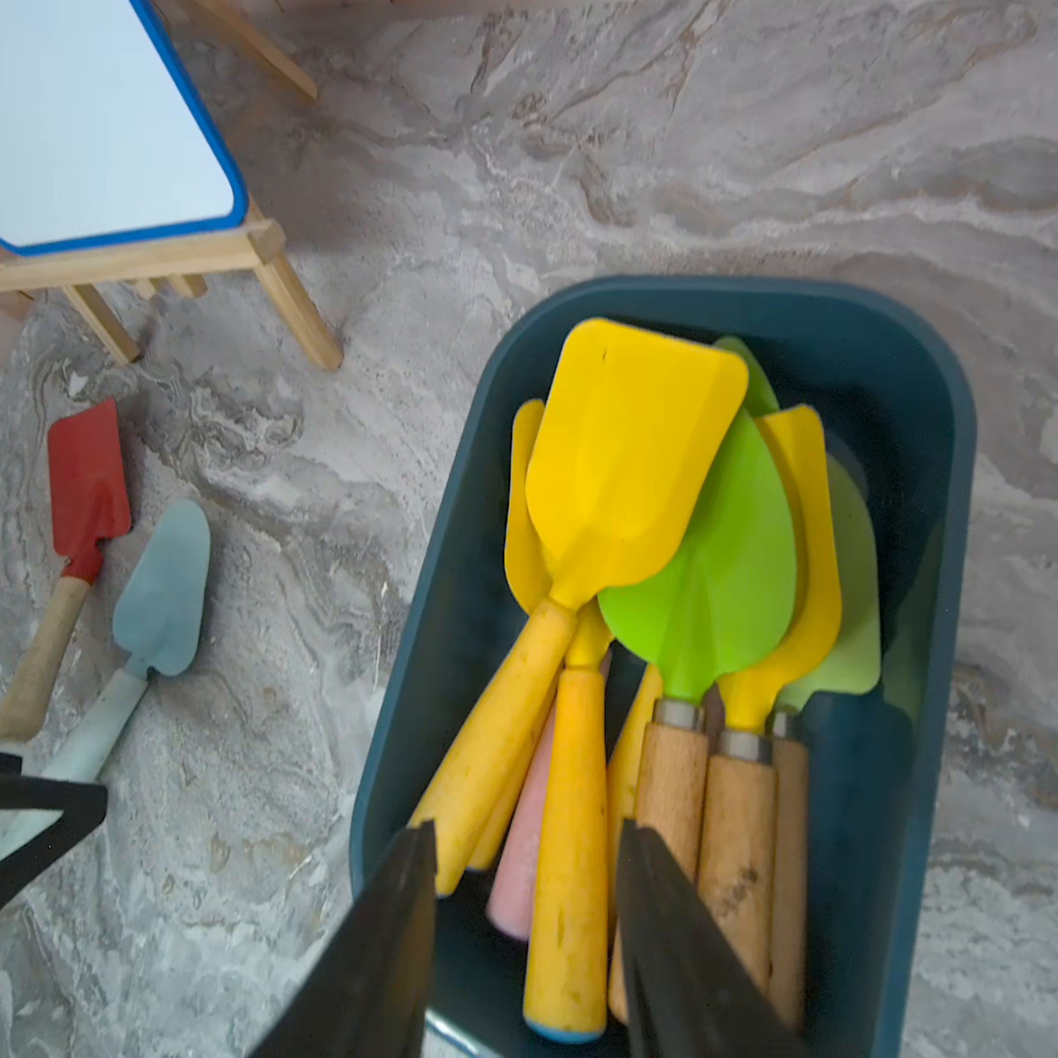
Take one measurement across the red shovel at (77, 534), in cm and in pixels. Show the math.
Physical size ≈ 19.5 cm
Edge pixels: (40, 728), (104, 401)
Size in pixels = √((104 − 40)² + (728 − 401)²) = 333 px
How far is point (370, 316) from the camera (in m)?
0.355
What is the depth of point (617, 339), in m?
0.224
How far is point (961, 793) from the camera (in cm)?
20.3
